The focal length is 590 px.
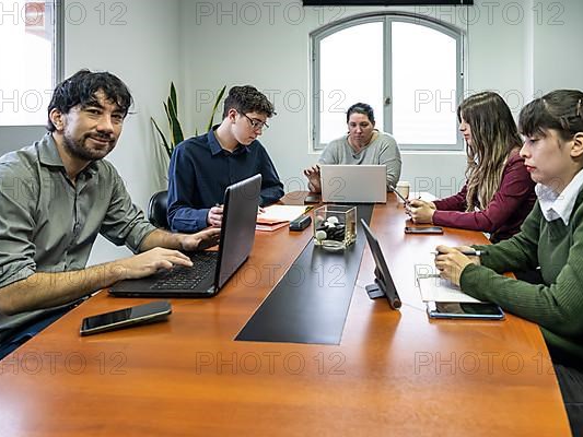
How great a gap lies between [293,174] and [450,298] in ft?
13.2

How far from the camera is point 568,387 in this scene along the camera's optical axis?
1.29 metres

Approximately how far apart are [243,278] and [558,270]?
0.84 m

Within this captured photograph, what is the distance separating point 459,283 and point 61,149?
49.1 inches

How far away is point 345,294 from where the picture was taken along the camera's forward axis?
1488 mm

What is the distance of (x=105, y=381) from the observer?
996 millimetres

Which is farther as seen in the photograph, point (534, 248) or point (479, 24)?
point (479, 24)

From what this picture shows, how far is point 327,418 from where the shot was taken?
2.85ft

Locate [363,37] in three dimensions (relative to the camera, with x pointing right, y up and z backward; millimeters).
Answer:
(644, 1615, -5285)

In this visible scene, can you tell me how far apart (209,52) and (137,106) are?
120 cm

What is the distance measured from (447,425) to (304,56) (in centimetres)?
472

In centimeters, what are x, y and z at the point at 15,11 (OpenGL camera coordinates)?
(-133, 100, -290)

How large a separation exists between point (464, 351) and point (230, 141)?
2.13m

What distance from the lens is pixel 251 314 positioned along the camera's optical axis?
1.34 metres

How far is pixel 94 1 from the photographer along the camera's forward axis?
368 centimetres

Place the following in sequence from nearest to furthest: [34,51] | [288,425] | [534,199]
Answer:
[288,425], [534,199], [34,51]

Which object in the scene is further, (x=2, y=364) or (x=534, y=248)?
(x=534, y=248)

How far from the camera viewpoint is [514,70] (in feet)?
16.4

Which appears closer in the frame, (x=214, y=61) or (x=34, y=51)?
(x=34, y=51)

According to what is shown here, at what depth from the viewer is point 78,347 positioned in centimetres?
115

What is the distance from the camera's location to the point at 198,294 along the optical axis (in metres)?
1.46

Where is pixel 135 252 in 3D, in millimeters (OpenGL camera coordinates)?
(-531, -117, -2026)

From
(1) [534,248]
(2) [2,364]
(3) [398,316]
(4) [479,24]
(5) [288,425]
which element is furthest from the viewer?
(4) [479,24]
